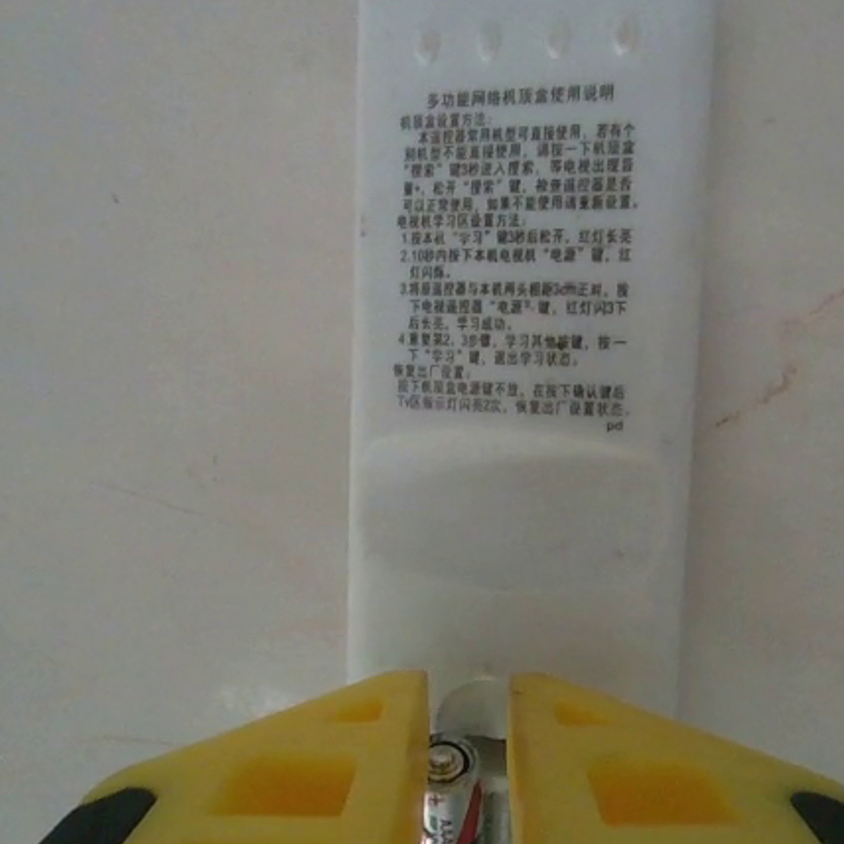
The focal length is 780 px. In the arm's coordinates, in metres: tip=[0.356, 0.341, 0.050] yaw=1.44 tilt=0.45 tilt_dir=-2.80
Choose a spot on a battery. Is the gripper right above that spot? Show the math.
Battery: at (452, 811)
Going straight down, the gripper lands at: (488, 669)
Error right in the image ~ -0.002 m
Error up in the image ~ -0.015 m
Image right, in the arm's axes = (cos(yaw), sin(yaw)) = (cos(1.44), sin(1.44)) = (0.130, 0.991)
Image up, in the arm's axes = (-sin(yaw), cos(yaw)) = (-0.991, 0.130)
Move = error right * image right + error up * image up = -0.002 * (0.130, 0.991) + (-0.015) * (-0.991, 0.130) = (0.015, -0.004) m
Goal = tip + move = (0.356, 0.341) + (0.015, -0.004) = (0.371, 0.337) m
Distance to move = sqrt(0.015**2 + (-0.004)**2) = 0.016 m
Lined up (within 0.02 m)? 0.016 < 0.02, so yes
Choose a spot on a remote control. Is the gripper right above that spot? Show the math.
Remote control: at (525, 334)
Going straight down, the gripper lands at: (488, 669)
Error right in the image ~ 0.005 m
Error up in the image ~ 0.046 m
Image right, in the arm's axes = (cos(yaw), sin(yaw)) = (cos(1.44), sin(1.44)) = (0.130, 0.991)
Image up, in the arm's axes = (-sin(yaw), cos(yaw)) = (-0.991, 0.130)
Move = error right * image right + error up * image up = 0.005 * (0.130, 0.991) + 0.046 * (-0.991, 0.130) = (-0.045, 0.011) m
Goal = tip + move = (0.356, 0.341) + (-0.045, 0.011) = (0.311, 0.352) m
Distance to move = sqrt((-0.045)**2 + 0.011**2) = 0.046 m
Lined up (within 0.02 m)? 0.046 >= 0.02, so no
